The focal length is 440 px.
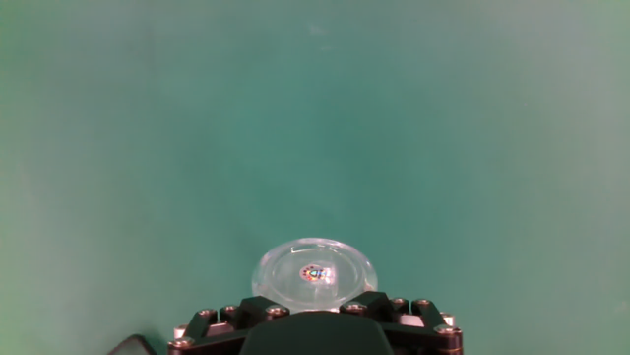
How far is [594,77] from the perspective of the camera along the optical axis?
1.476 feet

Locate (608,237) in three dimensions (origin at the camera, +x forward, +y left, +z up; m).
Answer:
(0.435, -0.283, -0.052)

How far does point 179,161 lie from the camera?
38.7 cm

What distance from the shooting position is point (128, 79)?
1.270 ft

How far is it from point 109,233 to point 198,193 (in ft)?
0.26

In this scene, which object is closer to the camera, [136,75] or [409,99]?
[136,75]

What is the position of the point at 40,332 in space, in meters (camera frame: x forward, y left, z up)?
(0.360, 0.225, -0.120)

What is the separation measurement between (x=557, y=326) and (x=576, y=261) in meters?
0.06

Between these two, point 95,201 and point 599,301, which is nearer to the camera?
point 95,201

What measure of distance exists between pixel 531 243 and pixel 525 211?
0.099ft

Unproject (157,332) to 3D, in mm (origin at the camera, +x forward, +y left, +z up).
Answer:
(372, 134, -124)

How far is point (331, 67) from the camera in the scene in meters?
0.41

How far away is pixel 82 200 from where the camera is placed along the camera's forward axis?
373mm

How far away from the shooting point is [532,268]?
1.380 ft

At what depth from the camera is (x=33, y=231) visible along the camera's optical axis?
366 mm

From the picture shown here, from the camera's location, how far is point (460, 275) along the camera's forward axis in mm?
411

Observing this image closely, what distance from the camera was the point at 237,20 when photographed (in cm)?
40.5

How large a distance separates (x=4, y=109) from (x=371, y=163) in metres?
0.32

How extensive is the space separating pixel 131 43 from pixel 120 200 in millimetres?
137

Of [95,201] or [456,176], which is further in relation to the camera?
[456,176]

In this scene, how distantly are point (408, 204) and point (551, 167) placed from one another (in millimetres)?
150
